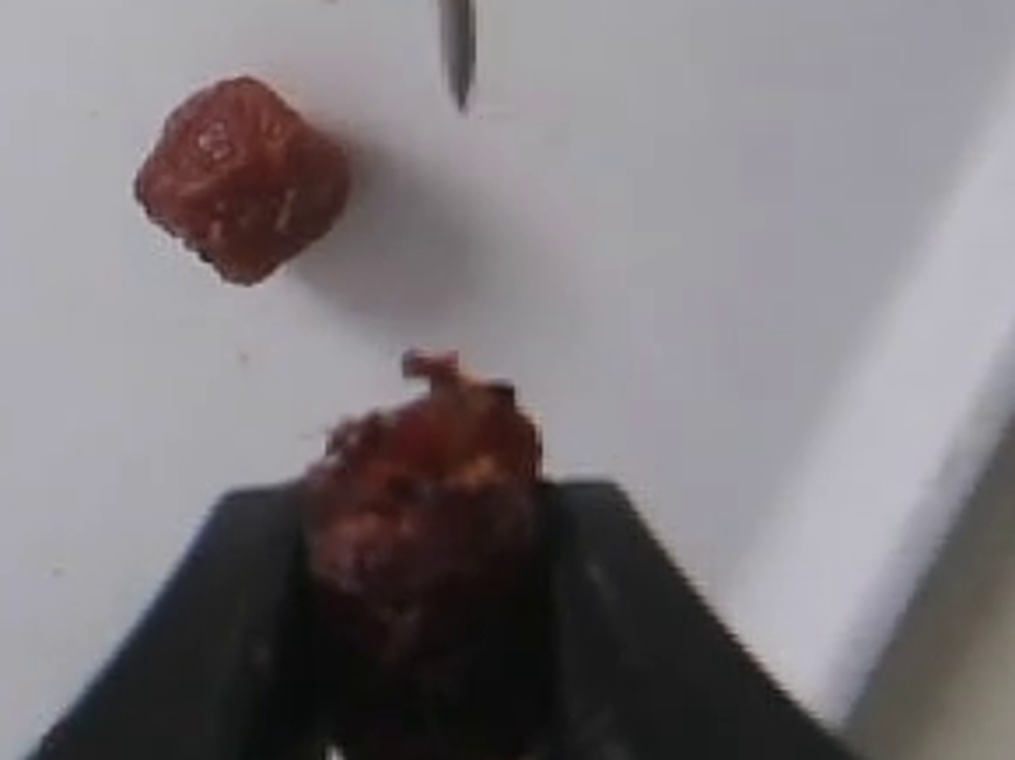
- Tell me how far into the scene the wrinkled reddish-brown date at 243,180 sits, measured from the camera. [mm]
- Looks like 219 mm.
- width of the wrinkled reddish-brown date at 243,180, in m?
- Around 0.025 m across.
